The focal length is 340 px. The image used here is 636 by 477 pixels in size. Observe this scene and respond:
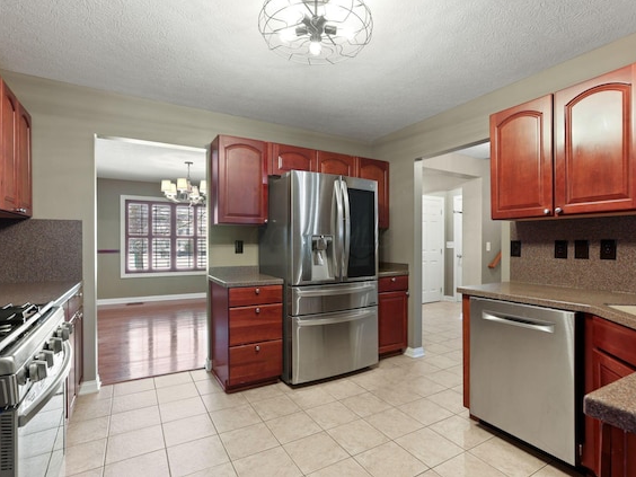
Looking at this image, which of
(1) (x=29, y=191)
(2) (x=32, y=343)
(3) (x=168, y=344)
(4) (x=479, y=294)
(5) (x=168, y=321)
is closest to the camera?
(2) (x=32, y=343)

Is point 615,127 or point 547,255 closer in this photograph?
point 615,127

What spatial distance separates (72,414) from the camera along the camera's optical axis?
7.75ft

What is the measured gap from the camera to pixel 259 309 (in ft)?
9.03

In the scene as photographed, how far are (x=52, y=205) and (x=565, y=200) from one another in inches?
140

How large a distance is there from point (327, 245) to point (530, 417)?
1763mm

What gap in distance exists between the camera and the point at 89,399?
8.53 feet

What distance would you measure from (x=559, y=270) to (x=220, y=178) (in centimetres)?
264

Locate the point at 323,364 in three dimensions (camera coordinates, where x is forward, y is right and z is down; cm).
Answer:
(287, 4, 106)

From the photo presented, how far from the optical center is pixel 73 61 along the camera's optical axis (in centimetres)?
232

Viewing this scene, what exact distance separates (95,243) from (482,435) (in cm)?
313

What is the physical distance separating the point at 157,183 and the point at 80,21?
538 cm

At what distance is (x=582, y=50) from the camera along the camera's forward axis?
2149 mm

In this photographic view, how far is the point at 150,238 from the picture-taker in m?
6.92

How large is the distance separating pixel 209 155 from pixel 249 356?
6.06ft

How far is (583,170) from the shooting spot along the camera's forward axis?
1.90m

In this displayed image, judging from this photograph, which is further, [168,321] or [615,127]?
[168,321]

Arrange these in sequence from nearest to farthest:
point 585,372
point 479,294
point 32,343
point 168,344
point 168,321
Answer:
point 32,343
point 585,372
point 479,294
point 168,344
point 168,321

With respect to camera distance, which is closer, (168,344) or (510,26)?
(510,26)

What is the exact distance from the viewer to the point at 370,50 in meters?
2.17

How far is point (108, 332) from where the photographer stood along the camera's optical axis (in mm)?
4528

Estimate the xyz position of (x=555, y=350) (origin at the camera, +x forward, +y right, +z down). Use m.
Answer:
(1.73, 1.21, 0.57)

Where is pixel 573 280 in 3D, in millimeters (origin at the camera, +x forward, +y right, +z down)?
(2232, 1677, 274)
